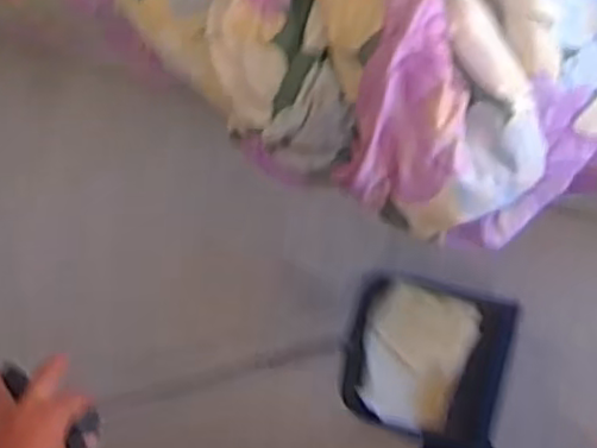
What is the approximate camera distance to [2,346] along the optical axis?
4.941ft

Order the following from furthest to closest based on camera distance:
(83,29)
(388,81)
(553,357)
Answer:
(553,357)
(83,29)
(388,81)

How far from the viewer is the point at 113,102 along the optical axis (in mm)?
1489

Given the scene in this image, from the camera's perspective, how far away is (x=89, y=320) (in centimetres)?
146.9

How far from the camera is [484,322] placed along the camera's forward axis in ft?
3.90

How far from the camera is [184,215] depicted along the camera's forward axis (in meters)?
1.47

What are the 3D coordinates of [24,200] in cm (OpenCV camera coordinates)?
(-52.9, -4.6, 157.0)

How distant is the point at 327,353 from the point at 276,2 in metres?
0.76

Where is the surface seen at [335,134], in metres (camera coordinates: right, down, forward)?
(0.037, -0.089, 0.803)

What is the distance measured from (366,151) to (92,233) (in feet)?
2.92

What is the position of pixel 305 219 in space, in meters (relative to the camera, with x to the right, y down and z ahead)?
(0.011, -0.008, 1.420)

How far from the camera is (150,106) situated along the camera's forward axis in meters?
1.47

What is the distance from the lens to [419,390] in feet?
4.03

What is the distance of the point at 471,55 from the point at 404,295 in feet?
1.80

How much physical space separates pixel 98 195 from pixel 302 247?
1.318ft

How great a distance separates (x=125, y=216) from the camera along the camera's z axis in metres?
1.49

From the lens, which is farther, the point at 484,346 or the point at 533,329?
the point at 533,329

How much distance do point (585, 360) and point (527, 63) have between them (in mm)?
763

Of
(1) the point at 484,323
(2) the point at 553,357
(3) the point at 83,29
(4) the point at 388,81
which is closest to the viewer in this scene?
(4) the point at 388,81

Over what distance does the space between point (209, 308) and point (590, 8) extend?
846 mm

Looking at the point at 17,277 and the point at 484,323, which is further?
the point at 17,277

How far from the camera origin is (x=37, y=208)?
156.1 cm

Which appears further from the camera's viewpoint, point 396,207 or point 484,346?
point 484,346
